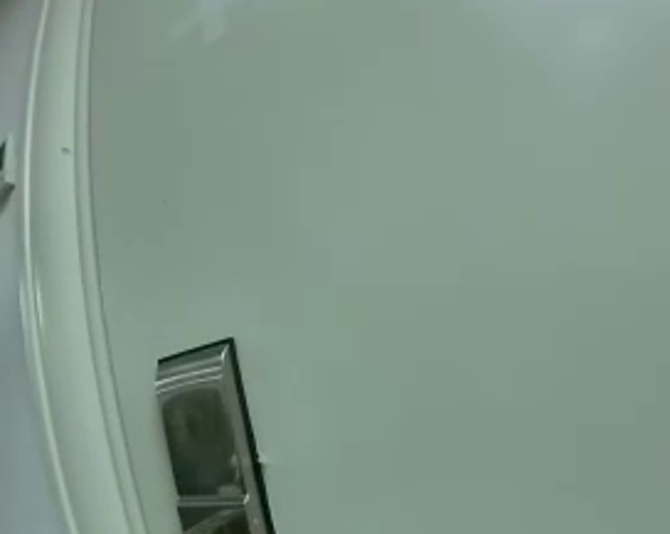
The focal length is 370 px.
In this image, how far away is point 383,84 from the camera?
0.224 meters

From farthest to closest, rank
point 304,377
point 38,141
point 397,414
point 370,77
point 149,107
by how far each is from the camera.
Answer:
point 38,141, point 149,107, point 370,77, point 304,377, point 397,414

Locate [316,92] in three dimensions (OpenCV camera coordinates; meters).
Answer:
(-0.010, -0.110, 0.239)

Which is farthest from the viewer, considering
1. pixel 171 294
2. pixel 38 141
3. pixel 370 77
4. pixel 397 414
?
pixel 38 141

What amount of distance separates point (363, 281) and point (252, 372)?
0.086 meters

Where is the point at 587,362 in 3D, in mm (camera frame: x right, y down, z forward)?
(119, 37, 155)

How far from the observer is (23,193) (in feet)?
1.099

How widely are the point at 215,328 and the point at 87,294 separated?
15.4 centimetres

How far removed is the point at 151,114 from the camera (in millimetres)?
297

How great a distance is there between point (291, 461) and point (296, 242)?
0.129 metres

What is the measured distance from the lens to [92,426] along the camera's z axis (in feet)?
0.844

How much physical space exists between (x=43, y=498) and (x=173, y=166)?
380 mm

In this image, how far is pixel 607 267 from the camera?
16.2 cm

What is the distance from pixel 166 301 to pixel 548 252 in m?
0.235

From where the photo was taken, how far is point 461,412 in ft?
0.554

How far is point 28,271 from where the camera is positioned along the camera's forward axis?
30.5cm

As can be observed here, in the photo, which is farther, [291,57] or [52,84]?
[52,84]

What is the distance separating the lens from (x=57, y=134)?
1.141 feet

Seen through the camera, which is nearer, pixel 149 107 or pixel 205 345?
pixel 205 345

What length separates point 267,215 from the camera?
0.763 ft

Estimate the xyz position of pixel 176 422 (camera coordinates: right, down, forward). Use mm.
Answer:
(-107, 99, 219)

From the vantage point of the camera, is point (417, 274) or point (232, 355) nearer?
point (417, 274)

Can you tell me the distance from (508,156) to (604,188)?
1.92 inches
